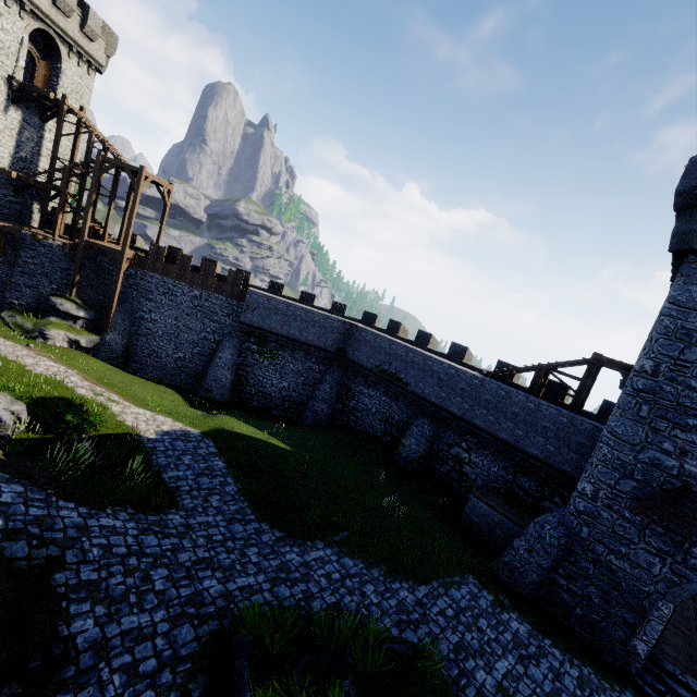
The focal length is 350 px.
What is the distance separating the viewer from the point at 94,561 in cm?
822

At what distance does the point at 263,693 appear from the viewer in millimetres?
6707

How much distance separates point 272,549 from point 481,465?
12.6 m

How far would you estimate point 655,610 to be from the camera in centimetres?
1133

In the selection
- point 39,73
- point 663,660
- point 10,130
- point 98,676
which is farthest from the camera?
point 39,73

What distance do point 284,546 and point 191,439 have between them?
7176 millimetres

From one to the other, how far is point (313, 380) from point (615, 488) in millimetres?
19558

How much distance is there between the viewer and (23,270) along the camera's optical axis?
24609 millimetres

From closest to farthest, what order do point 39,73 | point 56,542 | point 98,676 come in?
point 98,676 < point 56,542 < point 39,73

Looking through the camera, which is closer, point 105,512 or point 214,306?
point 105,512

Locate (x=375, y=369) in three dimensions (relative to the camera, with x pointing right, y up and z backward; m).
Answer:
(1.85, -1.47, -24.20)

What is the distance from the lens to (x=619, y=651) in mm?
11688

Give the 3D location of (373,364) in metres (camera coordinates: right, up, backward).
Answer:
(1.71, -1.11, -24.39)

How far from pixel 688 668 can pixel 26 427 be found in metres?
25.0

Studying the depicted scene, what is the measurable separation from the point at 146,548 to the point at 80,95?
36.7 metres

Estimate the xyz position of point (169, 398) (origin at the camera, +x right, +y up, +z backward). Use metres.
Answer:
(-12.12, -3.35, -23.58)

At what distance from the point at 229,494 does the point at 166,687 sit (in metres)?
6.56

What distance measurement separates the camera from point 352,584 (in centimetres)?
1106

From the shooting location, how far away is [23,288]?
24.6m

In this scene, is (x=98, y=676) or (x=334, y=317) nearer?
(x=98, y=676)

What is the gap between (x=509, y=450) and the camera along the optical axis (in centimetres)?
1791

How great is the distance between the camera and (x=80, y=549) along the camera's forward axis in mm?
8258

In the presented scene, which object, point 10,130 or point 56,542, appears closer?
point 56,542
